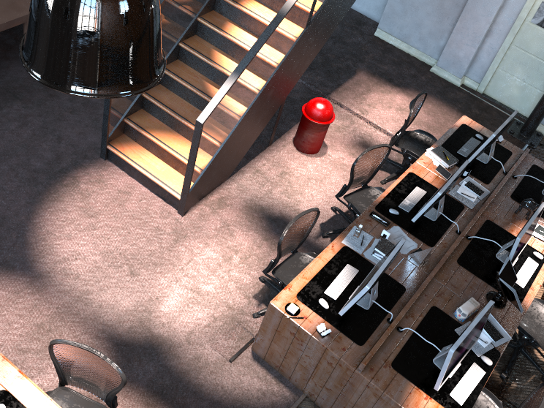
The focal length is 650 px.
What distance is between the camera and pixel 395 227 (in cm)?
639

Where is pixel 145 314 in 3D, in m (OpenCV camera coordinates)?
(-1.15, 1.00, 5.89)

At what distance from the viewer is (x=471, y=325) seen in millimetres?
5008

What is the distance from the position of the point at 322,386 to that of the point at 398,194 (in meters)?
2.22

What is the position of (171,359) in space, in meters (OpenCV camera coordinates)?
(-0.87, 1.34, 5.64)

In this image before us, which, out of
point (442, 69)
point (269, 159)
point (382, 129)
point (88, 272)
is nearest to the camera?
point (88, 272)

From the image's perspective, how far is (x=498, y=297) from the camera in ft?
19.6

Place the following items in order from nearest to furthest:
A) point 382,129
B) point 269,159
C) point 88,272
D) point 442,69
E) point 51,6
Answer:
point 51,6 → point 88,272 → point 269,159 → point 382,129 → point 442,69

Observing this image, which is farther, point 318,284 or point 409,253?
point 409,253

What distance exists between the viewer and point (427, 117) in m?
9.21

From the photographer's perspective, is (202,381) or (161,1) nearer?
(202,381)

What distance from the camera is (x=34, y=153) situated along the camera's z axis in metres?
6.92

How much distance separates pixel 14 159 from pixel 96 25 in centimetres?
552

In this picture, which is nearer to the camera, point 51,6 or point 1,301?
point 51,6

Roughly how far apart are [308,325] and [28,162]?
11.6 feet

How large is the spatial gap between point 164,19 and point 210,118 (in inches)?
50.8

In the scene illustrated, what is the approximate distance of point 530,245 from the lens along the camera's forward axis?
21.9 feet

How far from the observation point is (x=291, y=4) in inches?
239

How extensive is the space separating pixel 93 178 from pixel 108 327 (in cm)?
184

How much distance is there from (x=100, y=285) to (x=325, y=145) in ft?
11.5

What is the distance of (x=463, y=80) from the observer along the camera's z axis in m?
10.1

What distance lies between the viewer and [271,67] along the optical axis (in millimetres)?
6600

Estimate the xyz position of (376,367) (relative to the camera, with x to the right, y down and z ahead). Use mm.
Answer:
(828, 1299, 5211)
